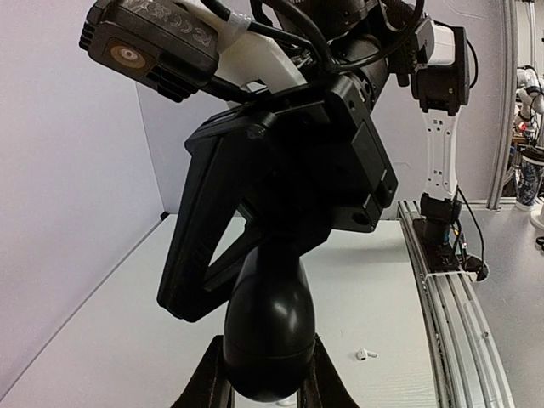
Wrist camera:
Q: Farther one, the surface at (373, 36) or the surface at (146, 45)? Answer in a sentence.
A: The surface at (373, 36) is the more distant one.
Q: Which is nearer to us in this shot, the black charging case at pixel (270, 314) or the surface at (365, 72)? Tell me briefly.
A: Looks like the black charging case at pixel (270, 314).
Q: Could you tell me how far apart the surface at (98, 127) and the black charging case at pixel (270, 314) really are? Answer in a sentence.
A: That's roughly 29.3in.
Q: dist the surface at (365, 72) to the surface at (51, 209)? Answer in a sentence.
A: The distance is about 24.9in.
